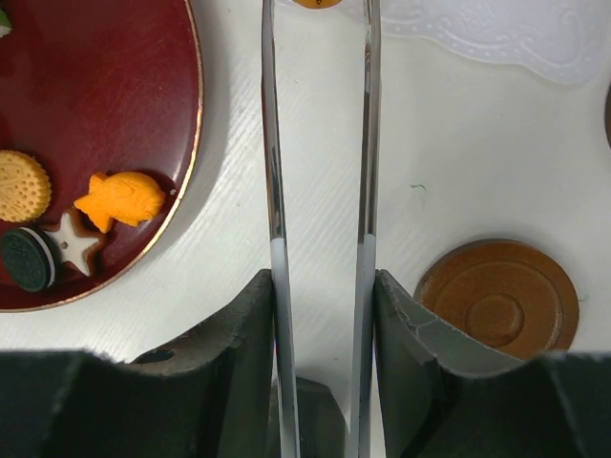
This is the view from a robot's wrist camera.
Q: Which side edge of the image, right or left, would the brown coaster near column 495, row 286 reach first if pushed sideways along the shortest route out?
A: right
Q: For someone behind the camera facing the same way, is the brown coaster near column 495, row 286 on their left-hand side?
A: no
